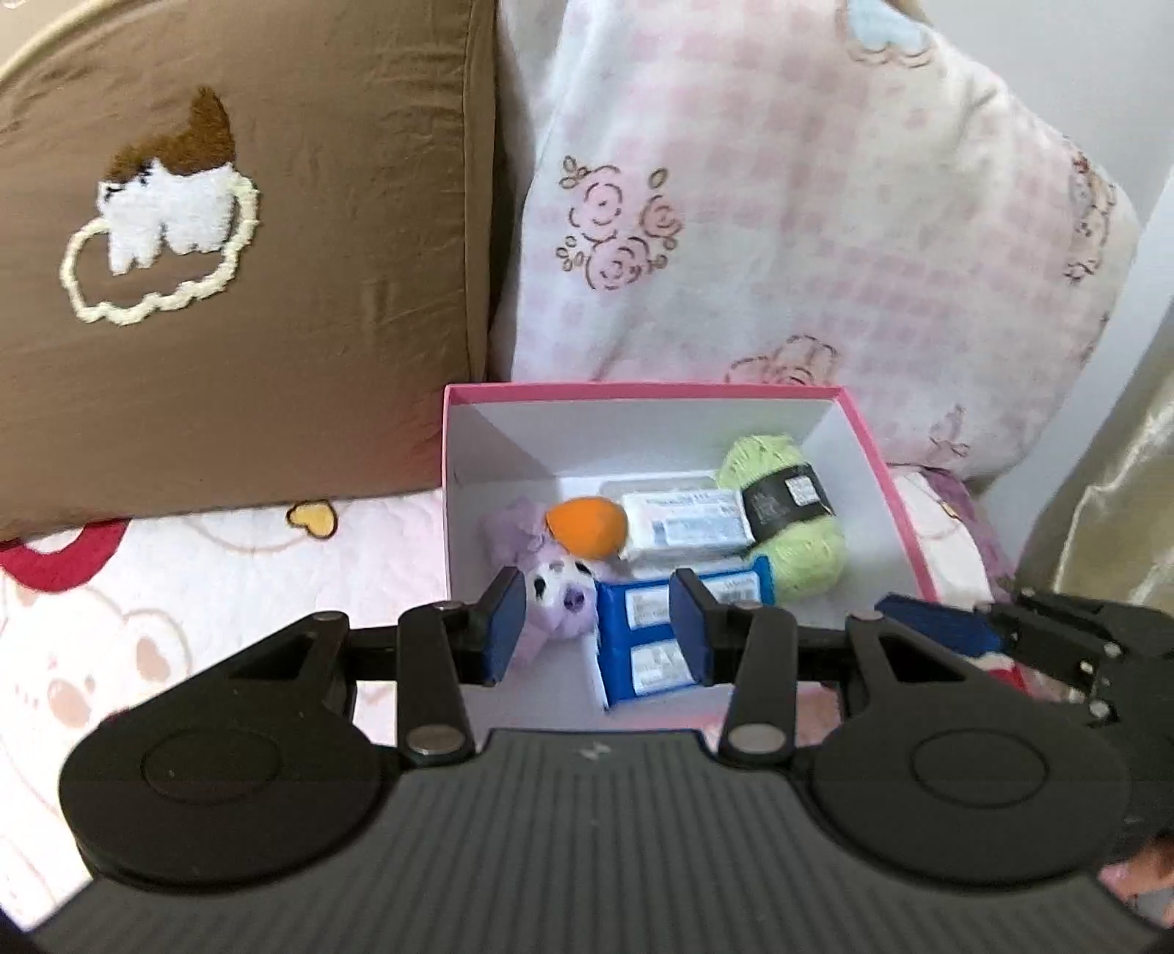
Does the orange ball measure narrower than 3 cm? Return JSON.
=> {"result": false}
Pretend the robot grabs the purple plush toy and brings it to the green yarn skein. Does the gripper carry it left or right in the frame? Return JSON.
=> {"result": "right"}
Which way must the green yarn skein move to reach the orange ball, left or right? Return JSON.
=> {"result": "left"}
